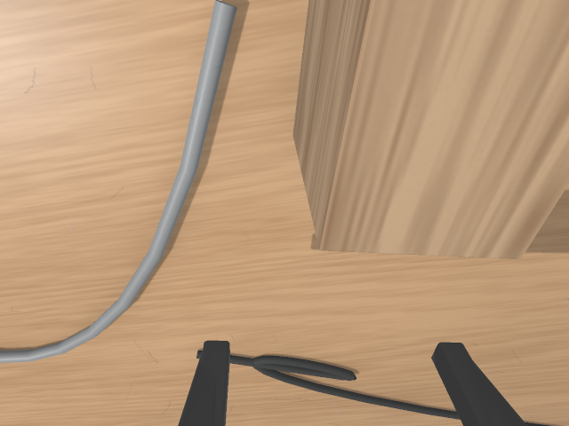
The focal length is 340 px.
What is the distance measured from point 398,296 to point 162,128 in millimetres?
132

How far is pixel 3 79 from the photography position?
10.4cm

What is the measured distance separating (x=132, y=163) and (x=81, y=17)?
4.8 cm

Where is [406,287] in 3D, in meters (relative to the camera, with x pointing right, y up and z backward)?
(0.057, -0.035, -0.168)

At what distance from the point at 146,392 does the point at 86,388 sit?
0.036 m

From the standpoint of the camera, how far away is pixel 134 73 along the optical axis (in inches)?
4.18

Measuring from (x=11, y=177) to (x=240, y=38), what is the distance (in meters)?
0.101

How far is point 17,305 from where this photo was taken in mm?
161

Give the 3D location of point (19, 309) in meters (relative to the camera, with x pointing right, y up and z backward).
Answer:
(-0.133, -0.048, -0.162)

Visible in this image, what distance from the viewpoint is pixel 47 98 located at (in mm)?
108

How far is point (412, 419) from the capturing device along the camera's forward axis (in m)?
0.242

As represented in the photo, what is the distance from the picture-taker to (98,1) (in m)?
0.095

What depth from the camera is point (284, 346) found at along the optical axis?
19.0 centimetres

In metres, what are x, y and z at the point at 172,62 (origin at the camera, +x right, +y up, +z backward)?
(-0.035, 0.047, -0.105)

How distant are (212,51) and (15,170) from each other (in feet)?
0.290

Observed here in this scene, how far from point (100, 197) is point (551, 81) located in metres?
0.136

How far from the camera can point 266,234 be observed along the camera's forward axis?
0.146 m

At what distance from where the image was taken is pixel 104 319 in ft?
0.528
